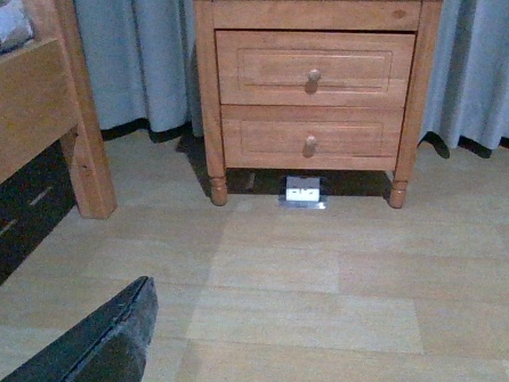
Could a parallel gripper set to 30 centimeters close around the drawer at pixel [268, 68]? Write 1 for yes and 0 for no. 1
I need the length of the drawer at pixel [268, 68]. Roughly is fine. 38 centimeters
